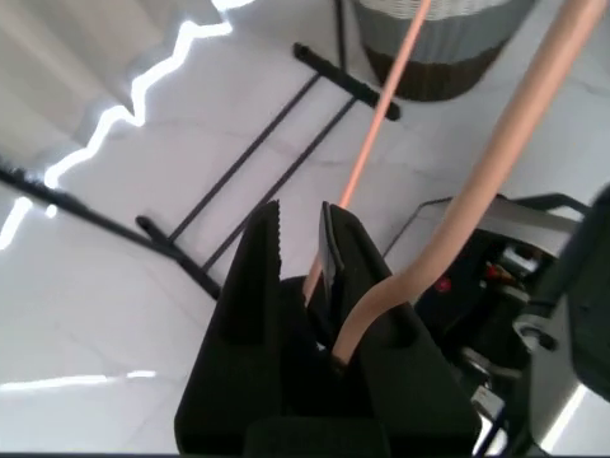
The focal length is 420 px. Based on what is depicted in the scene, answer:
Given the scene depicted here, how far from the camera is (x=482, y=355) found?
2.812ft

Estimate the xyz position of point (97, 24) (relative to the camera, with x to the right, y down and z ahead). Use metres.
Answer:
(-0.577, -0.568, 1.092)

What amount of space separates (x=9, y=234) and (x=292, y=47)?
1.091 metres

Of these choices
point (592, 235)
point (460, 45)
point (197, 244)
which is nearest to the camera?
point (592, 235)

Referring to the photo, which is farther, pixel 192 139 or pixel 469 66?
pixel 192 139

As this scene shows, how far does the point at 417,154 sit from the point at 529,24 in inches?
20.09

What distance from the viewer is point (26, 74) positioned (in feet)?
3.337

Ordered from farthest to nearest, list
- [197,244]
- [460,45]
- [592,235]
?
[197,244]
[460,45]
[592,235]

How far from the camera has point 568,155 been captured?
1.157m

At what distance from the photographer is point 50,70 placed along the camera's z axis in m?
1.064

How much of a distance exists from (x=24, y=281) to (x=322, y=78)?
1.124 m

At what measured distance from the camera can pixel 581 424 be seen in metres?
0.274

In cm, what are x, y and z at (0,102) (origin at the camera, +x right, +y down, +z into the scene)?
(-80.1, -33.4, 100.8)

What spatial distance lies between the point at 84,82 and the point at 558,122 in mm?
1342

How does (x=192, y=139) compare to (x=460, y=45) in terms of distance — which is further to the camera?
(x=192, y=139)

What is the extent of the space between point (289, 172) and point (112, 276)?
2.017 ft

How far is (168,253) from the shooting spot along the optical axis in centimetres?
108.2

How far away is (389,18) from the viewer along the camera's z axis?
957 mm

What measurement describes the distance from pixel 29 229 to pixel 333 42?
113.6 centimetres

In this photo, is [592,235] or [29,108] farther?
[29,108]

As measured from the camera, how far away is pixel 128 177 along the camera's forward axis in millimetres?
1280

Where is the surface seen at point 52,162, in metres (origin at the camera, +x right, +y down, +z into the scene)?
(-0.807, -0.214, 1.246)

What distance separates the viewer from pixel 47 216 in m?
1.242
